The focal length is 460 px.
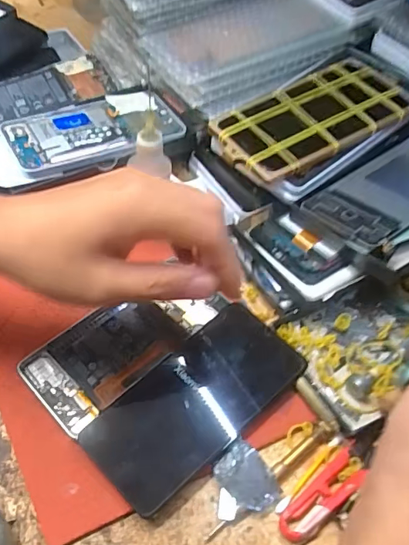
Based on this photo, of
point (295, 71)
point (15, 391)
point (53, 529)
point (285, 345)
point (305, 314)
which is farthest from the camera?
point (295, 71)

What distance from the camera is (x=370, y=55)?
0.490 metres

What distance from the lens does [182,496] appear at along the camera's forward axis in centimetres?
28.4

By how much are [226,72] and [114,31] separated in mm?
146

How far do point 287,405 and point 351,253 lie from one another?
0.124 m

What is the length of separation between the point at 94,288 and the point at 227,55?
28.6 cm

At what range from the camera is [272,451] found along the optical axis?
1.013ft

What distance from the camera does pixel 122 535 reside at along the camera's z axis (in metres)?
0.264

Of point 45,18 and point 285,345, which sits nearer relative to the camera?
point 285,345

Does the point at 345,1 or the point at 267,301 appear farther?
the point at 345,1

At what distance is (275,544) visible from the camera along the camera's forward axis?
27.3 cm

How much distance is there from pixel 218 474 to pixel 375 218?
0.714ft

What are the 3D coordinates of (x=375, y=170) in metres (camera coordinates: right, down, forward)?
(0.135, -0.078, 0.419)

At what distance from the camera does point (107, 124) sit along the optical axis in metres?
0.444

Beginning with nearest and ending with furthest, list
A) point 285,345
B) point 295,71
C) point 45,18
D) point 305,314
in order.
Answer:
point 285,345 < point 305,314 < point 295,71 < point 45,18

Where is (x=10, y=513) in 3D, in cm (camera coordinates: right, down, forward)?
(-12.2, 15.3, 26.2)

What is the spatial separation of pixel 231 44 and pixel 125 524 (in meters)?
0.401

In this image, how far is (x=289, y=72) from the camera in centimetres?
47.2

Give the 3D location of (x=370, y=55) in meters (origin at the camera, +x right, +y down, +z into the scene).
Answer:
(0.147, -0.194, 0.490)

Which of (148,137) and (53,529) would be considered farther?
(148,137)

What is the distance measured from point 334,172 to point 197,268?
0.197 m

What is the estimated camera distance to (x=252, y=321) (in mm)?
350

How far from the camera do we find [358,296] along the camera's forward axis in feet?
1.279
